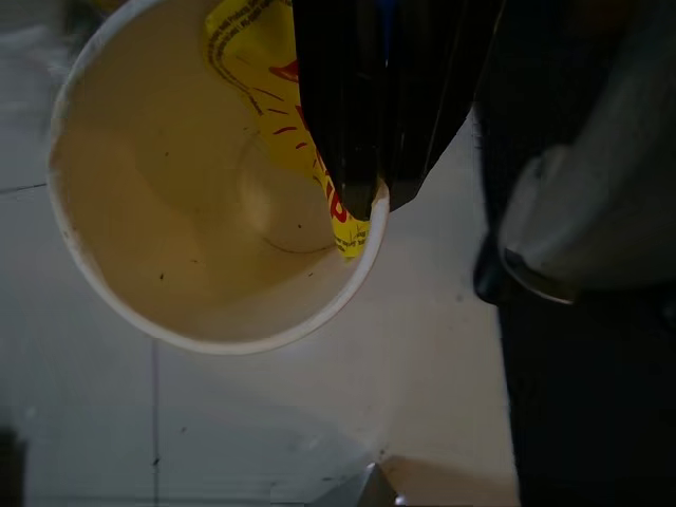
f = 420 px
the surface at (87, 191) depth - 10.5 cm
cream cup (x, y) - (202, 180)
the surface at (487, 319) or the surface at (552, 279) in front - the surface at (552, 279)
